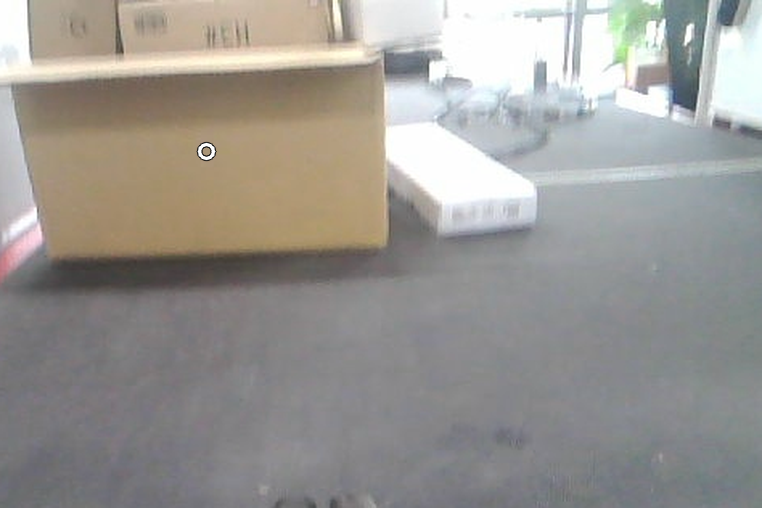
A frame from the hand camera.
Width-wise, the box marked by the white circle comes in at 10 in.
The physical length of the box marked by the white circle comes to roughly 18 in.
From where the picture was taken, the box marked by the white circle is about 39 in away.
